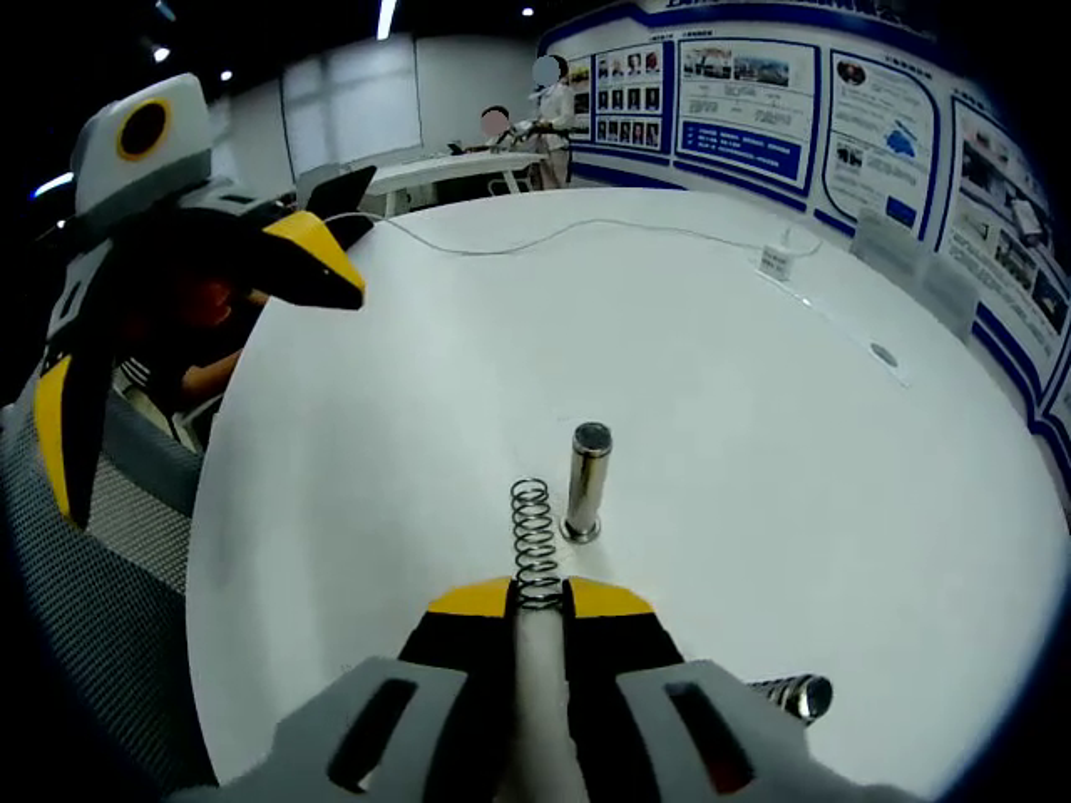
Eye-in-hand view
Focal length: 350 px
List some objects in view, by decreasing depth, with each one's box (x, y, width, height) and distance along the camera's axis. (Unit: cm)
white desk: [368, 152, 174, 65]; 147.1 cm
white power adapter: [760, 228, 37, 53]; 31.6 cm
silver metal pin: [561, 422, 51, 122]; 9.5 cm

